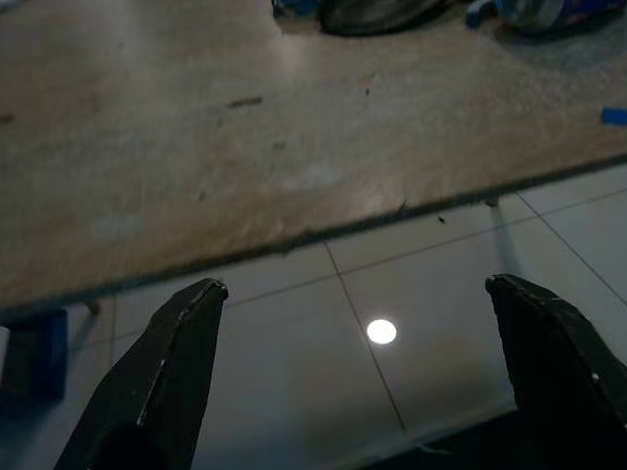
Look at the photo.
Judge whether pixel (408, 159) lies more than 10 centimeters away from the camera. True or false?
=> True.
Any idea how far pixel (162, 329) is from pixel (374, 146) (cm)? Leave out the unit.
=> 16.4
Work out how far pixel (355, 134) is from the camera's viewpoint. (Unit: cm) Leave out the unit.
=> 23.5
